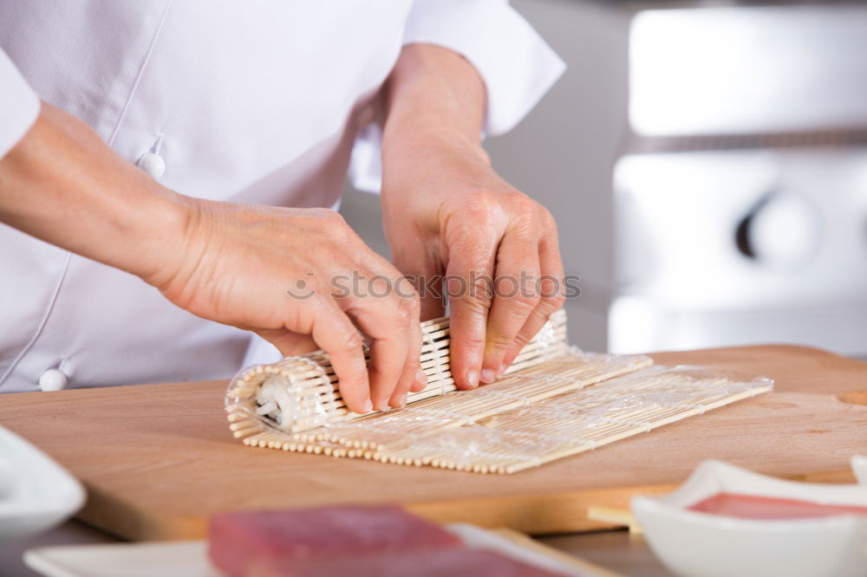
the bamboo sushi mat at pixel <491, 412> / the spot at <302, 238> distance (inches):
6
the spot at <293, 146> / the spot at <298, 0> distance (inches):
4
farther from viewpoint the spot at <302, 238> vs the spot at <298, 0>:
spot at <298, 0>
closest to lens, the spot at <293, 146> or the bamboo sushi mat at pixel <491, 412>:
bamboo sushi mat at pixel <491, 412>
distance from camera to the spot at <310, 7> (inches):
41
